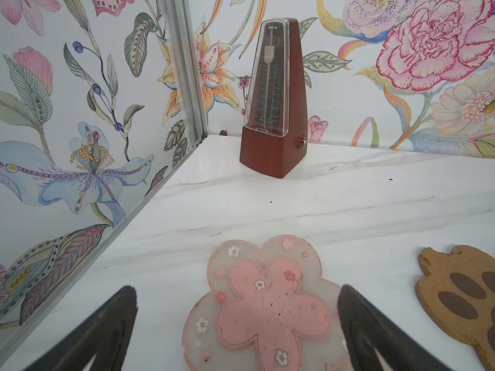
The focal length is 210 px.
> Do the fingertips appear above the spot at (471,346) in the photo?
Yes.
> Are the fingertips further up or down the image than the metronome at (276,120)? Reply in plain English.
In the image, the fingertips appear further down.
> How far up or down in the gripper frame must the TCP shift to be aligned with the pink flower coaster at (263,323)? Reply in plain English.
9.7 centimetres down in the tool frame.
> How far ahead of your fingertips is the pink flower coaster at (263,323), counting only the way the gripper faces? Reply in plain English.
4.8 centimetres forward.
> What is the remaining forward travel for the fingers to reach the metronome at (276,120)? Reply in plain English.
25.8 centimetres along the approach axis.
